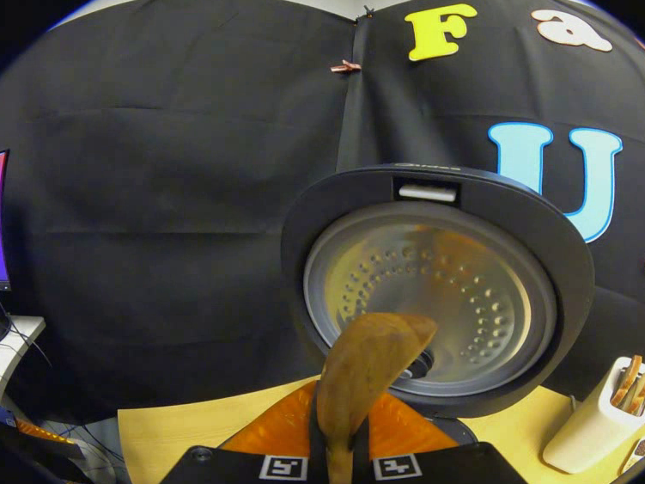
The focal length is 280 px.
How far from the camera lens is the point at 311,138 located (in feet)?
3.055

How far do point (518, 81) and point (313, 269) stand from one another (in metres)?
0.723

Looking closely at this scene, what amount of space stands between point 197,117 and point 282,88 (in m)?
0.355

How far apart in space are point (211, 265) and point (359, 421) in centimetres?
92.6

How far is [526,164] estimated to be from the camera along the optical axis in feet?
1.583

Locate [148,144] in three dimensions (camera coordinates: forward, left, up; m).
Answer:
(0.703, 0.557, 0.360)

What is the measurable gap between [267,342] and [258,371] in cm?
16.6

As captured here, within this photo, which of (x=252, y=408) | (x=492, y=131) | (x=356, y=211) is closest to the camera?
(x=356, y=211)

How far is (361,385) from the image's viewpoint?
84mm

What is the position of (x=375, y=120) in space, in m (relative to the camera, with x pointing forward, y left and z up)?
(0.780, -0.160, 0.432)

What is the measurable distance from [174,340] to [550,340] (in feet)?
3.370

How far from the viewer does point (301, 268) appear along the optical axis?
0.224 m

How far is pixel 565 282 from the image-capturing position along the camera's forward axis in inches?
4.07

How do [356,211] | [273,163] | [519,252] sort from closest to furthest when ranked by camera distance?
[519,252] → [356,211] → [273,163]

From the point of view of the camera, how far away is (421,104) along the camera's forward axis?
2.137ft

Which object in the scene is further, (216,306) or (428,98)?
(216,306)

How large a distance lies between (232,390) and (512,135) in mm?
1400

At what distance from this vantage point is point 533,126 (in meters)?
0.449

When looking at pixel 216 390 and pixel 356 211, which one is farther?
pixel 216 390

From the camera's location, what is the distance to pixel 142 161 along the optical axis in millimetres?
705

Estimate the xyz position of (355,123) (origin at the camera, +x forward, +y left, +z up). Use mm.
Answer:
(834, -105, 446)

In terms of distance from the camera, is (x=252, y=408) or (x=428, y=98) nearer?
(x=252, y=408)

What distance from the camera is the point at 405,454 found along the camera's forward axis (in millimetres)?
57
